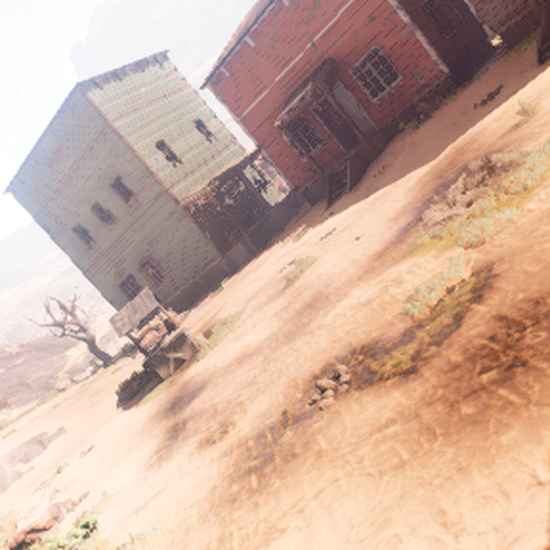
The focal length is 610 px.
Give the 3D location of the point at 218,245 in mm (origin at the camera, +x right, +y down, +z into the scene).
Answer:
(-2800, -1326, 29252)

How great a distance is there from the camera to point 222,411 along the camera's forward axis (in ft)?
34.1

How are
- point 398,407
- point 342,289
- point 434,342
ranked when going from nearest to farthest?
point 398,407 < point 434,342 < point 342,289

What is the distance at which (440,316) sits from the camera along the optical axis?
7472mm

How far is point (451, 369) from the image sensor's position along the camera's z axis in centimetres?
613

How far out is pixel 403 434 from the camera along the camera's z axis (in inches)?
223

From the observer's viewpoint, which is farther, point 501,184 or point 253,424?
point 501,184

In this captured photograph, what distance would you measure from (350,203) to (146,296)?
7.21 metres

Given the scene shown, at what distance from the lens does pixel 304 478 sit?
6.16 m

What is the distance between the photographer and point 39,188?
103ft

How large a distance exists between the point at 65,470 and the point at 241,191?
19752mm

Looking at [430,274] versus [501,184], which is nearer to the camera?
[430,274]

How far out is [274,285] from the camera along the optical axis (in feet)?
56.0

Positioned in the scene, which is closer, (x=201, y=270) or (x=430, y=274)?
(x=430, y=274)

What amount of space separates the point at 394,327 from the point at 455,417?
9.39 ft

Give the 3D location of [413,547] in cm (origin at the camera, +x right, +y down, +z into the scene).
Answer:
(93, 188, 421)

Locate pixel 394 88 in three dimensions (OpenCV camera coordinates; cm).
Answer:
(413, -660, 2366)

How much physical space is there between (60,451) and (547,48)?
18.7 metres

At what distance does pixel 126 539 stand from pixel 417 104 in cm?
1968

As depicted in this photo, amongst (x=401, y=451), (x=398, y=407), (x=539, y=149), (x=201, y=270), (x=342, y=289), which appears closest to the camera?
(x=401, y=451)

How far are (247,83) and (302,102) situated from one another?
13.5 ft

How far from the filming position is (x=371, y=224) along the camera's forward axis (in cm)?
1469

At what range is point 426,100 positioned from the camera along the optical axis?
23.2m
